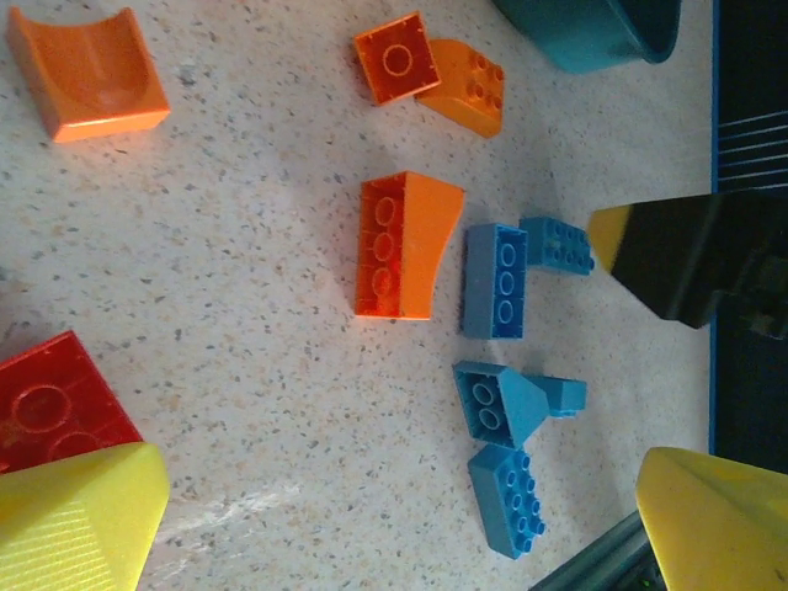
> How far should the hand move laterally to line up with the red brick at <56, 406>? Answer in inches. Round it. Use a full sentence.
Relative to the jaws, the side-to-side position of the red brick at <56, 406> is 4 in left.
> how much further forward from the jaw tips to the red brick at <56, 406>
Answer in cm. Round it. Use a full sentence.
The axial distance from the jaws to the red brick at <56, 406> is 3 cm.
